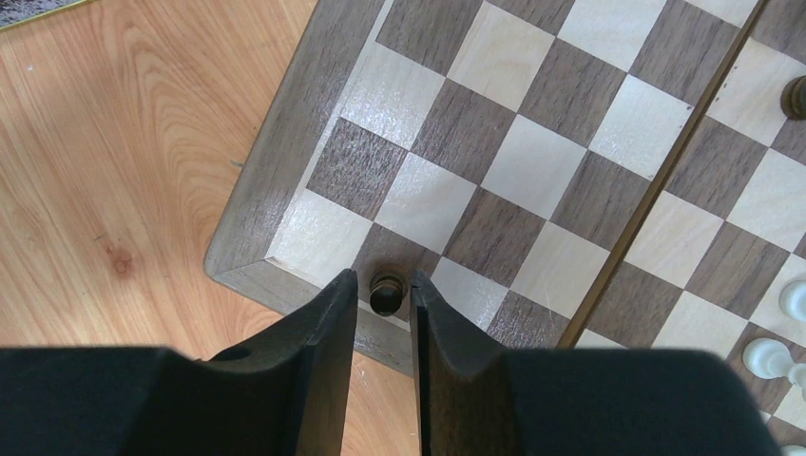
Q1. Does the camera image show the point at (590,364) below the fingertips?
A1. Yes

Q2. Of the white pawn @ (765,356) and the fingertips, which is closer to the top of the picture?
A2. The fingertips

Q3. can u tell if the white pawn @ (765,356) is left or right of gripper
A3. Right

